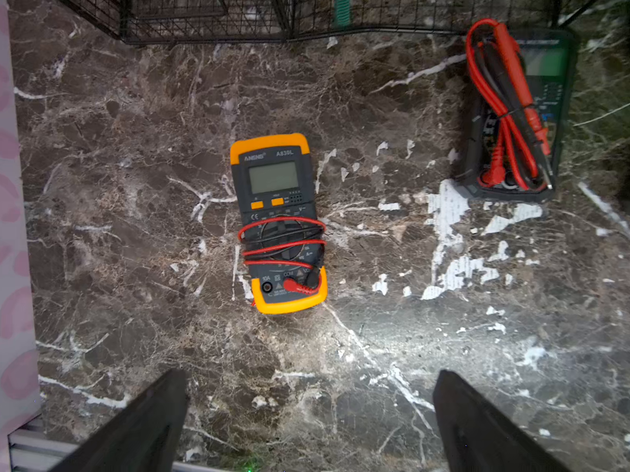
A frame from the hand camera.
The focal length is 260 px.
Q1. Is the broad multimeter at [271, 164] inside 30 cm of the manipulator's finger tips?
A1. yes

